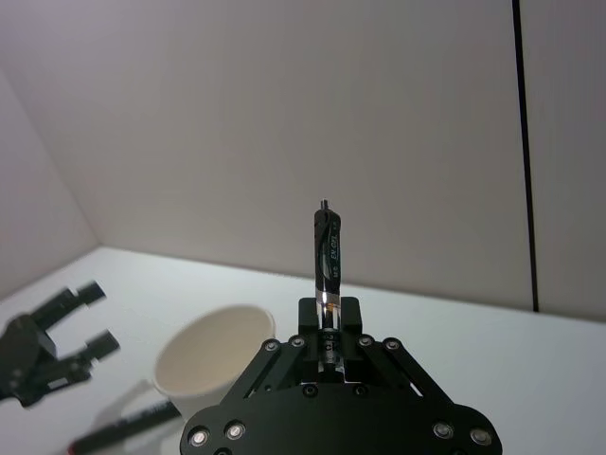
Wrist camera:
(1) Is the distance from the camera to pixel x=465, y=125 smaller than the distance from the camera to pixel x=480, y=257?
Solution: yes
(2) How far back from the lens is pixel x=378, y=174? No need to be exact.
Solution: 0.39 metres
(3) does pixel x=331, y=19 exceed 0.8 metres in distance from the camera
Solution: no
(4) Check if pixel x=208, y=289 is closer to camera than pixel x=446, y=137.
Solution: no
(5) how far is pixel x=149, y=61 from pixel x=331, y=19 in real life
No need to be exact.
Solution: 0.29 metres
(6) Q: distance between pixel x=465, y=125 and pixel x=378, y=174? No need to be exact.
Solution: 0.10 metres
(7) Can you tell how far pixel x=149, y=61 is from the camera? No need to be exact.
Solution: 0.50 metres
